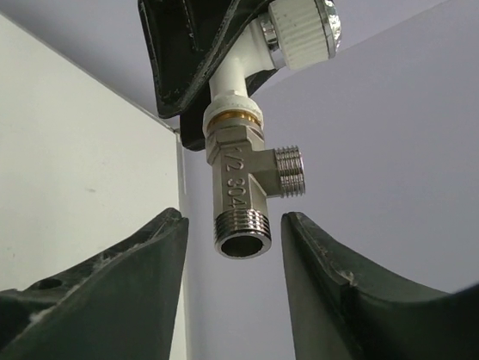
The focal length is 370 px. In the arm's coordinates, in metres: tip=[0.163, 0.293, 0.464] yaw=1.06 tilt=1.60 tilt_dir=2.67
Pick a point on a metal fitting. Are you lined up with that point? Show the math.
Metal fitting: pixel (256, 172)
Where the gripper would land if it went straight down: (233, 216)
Gap right in the picture ≈ -0.008 m (measured in the arm's xy plane; from this camera angle, the point appears right of the landing spot)
Gap up in the picture ≈ 0.010 m
Picture right, in the arm's axes = (cos(yaw), sin(yaw)) = (cos(1.06), sin(1.06)) = (0.489, 0.872)
Picture up, in the arm's axes = (-sin(yaw), cos(yaw)) = (-0.872, 0.489)
Move = gap right * picture right + gap up * picture up = -0.008 * (0.489, 0.872) + 0.010 * (-0.872, 0.489) = (-0.013, -0.002) m
New position = tip + move = (0.163, 0.293) + (-0.013, -0.002) = (0.150, 0.291) m
Distance to move = sqrt((-0.013)^2 + (-0.002)^2) = 0.013 m
Lined up (within 0.02 m)? 0.013 < 0.02, so yes
